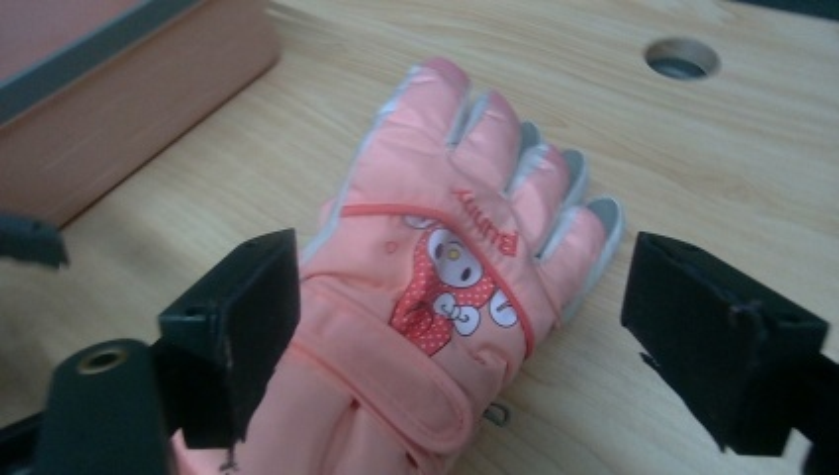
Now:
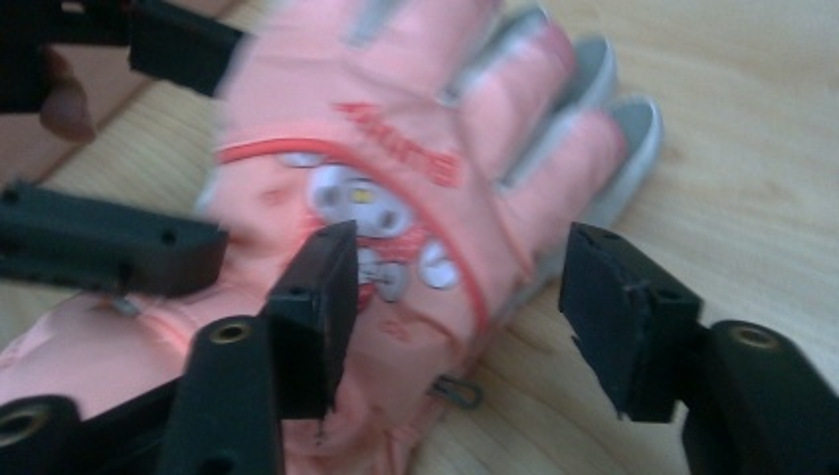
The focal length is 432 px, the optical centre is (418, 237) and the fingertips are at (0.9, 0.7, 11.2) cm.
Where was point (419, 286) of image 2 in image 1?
[487, 324]
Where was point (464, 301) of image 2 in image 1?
[519, 337]
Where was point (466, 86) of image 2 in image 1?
[511, 184]
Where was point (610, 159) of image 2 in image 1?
[599, 241]
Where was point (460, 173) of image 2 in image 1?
[517, 246]
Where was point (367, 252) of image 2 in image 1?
[449, 296]
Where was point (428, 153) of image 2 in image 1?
[498, 230]
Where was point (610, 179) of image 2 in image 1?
[598, 255]
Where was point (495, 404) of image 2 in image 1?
[512, 426]
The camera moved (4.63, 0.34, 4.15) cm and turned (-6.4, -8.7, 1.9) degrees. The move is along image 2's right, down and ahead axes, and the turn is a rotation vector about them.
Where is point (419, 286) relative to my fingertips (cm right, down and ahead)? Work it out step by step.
Same point in image 1: (487, 324)
Lens distortion: small
Without the rotation = (487, 324) rotated by (6.4, 8.7, -1.9) degrees = (557, 273)
Disparity in x = 557 - 419 = 138 px
Pixels from centre = 557 - 418 = 139 px
Depth = (focal length × move right - pixels from centre × move ahead) / disparity = (432 × 4.63 - 139 × 4.15) / 138 = (2000.16 - 576.85) / 138 = 1423.31 / 138 = 10.3 cm
Right of the camera = (x - centre x) × depth / focal length = (419 - 418) × 10.3 / 432 = 0.0 cm
Down from the camera = (y - centre y) × depth / focal length = (286 - 237) × 10.3 / 432 = 1.2 cm
From the fingertips = (right, down, depth) - fingertips = (0.0, 1.2, 10.3) - (0.9, 0.7, 11.2) = (-0.9, 0.5, -0.9) cm
Would the fingertips close on that exact spot? yes
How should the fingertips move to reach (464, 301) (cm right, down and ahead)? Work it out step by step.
Same point in image 1: (519, 337)
Lens distortion: small
Without the rotation = (519, 337) rotated by (6.4, 8.7, -1.9) degrees = (591, 286)
Disparity in x = 591 - 464 = 127 px
Pixels from centre = 591 - 418 = 173 px
Depth = (focal length × move right - pixels from centre × move ahead) / disparity = (432 × 4.63 - 173 × 4.15) / 127 = (2000.16 - 717.95) / 127 = 1282.21 / 127 = 10.1 cm
Right of the camera = (x - centre x) × depth / focal length = (464 - 418) × 10.1 / 432 = 1.1 cm
Down from the camera = (y - centre y) × depth / focal length = (301 - 237) × 10.1 / 432 = 1.5 cm
From the fingertips = (right, down, depth) - fingertips = (1.1, 1.5, 10.1) - (0.9, 0.7, 11.2) = (0.2, 0.8, -1.1) cm
Would the fingertips close on that exact spot? yes
